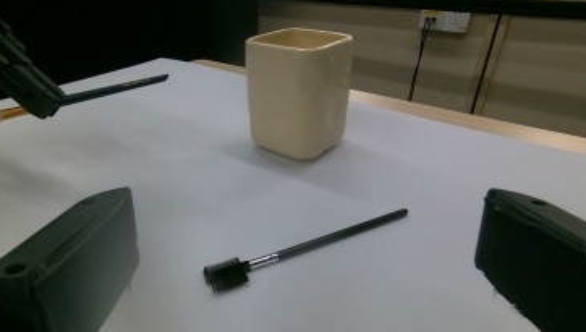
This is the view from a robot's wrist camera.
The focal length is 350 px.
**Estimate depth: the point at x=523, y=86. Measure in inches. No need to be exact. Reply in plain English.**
The point at x=523, y=86 sits 52 in from the camera.

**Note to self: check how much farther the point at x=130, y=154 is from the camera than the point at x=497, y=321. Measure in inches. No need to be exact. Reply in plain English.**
Behind the point at x=497, y=321, at a greater camera distance, sits the point at x=130, y=154, by 6 in.

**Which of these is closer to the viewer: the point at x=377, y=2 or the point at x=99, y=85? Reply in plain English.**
Of the point at x=377, y=2 and the point at x=99, y=85, the shallower in depth is the point at x=99, y=85.

